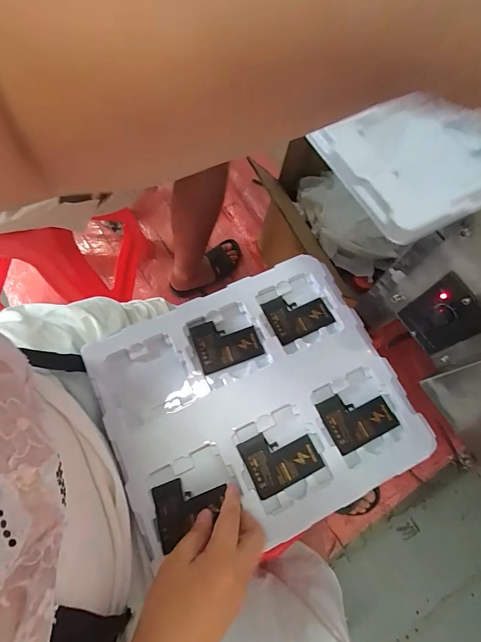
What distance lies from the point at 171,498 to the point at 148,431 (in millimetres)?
71

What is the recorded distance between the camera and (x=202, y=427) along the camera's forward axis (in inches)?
14.37

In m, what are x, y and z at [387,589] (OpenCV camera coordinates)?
(0.357, 0.653, 0.801)

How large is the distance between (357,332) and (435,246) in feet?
0.56

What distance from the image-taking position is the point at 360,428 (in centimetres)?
37.0

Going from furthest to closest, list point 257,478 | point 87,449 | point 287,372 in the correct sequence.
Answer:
1. point 287,372
2. point 257,478
3. point 87,449

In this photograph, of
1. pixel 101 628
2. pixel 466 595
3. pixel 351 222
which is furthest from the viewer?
pixel 466 595

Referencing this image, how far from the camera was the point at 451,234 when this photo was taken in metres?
0.43

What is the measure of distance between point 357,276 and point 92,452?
618mm

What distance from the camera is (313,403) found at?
37.6 cm

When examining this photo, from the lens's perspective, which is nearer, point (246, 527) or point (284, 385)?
point (246, 527)

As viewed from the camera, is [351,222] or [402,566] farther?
[402,566]

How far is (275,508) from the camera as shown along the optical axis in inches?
13.32

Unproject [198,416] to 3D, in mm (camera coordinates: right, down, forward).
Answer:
(-48, 107, 370)

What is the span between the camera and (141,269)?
1.03 meters

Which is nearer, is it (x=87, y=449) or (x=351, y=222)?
(x=87, y=449)

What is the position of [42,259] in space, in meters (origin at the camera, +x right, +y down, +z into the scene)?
(-0.371, -0.116, 0.617)

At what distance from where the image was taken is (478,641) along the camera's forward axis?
2.497ft

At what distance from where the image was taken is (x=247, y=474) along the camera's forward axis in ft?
1.15

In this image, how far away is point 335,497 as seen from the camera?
0.34 metres

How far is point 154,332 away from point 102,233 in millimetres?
818

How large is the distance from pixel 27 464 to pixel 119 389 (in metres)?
0.20

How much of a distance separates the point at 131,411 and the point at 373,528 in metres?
0.77
